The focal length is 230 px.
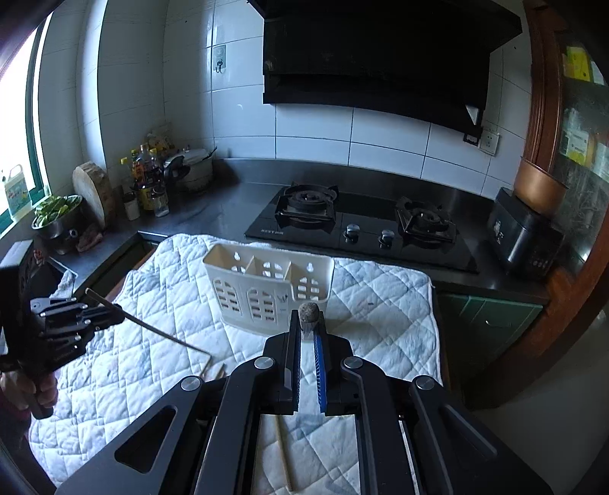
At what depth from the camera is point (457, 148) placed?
0.76m

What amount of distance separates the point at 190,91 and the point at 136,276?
0.96 meters

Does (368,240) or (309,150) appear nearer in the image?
(368,240)

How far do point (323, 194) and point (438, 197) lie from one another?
0.53m

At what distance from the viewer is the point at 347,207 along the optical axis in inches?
34.24

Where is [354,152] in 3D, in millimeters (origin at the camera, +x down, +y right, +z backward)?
(-456, 219, -909)

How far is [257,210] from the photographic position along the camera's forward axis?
0.83 m

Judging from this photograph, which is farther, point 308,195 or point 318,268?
point 308,195

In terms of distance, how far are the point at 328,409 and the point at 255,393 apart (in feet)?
0.08

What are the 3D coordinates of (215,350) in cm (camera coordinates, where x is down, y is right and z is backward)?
(15.7, -15.3, -36.5)

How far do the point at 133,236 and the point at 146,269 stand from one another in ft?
1.01

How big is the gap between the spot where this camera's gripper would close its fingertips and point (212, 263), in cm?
27.2

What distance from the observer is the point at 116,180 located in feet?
2.50

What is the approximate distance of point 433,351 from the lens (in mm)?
362

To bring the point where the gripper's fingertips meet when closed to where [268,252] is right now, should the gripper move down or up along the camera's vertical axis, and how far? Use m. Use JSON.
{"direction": "up", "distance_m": 0.047}

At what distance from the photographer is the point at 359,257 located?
2.061 ft

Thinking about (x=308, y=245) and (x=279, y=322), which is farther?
(x=308, y=245)

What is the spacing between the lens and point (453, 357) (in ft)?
2.39

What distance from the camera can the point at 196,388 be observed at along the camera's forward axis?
6.3 cm

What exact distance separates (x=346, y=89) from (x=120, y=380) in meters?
1.07

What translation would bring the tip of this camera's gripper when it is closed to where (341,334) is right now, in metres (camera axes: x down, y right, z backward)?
(0.098, 0.068, -0.275)

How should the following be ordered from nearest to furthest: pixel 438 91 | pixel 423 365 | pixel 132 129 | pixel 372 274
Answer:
pixel 423 365 → pixel 372 274 → pixel 438 91 → pixel 132 129

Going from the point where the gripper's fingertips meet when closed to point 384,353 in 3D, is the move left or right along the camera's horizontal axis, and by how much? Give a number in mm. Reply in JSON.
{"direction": "right", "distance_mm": 140}

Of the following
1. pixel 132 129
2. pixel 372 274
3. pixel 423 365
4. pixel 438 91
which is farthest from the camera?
pixel 132 129

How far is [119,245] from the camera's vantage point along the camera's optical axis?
650 mm

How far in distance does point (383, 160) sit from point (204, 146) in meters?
0.86

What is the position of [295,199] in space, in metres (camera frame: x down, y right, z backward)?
(-0.204, -0.029, -0.789)
